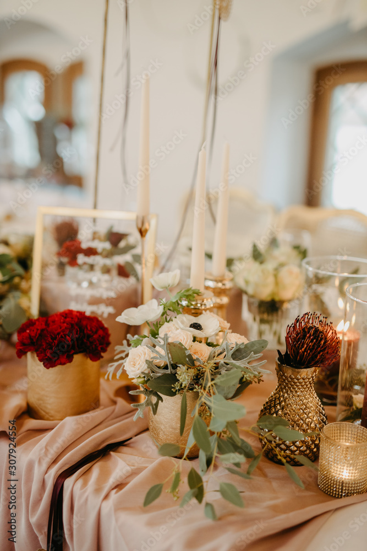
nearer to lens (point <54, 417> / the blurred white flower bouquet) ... point <54, 417>
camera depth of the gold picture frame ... 125.5 centimeters
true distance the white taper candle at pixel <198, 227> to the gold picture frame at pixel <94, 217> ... 30.1 centimeters
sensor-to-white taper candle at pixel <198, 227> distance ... 103.3 centimeters
